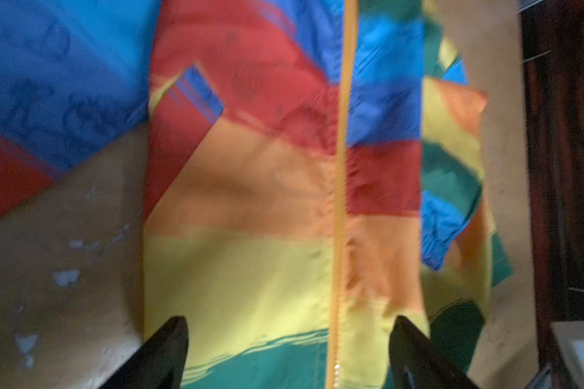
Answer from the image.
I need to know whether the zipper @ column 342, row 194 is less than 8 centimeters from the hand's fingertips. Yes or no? no
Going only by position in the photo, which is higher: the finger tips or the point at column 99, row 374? the finger tips
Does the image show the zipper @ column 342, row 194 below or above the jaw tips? above
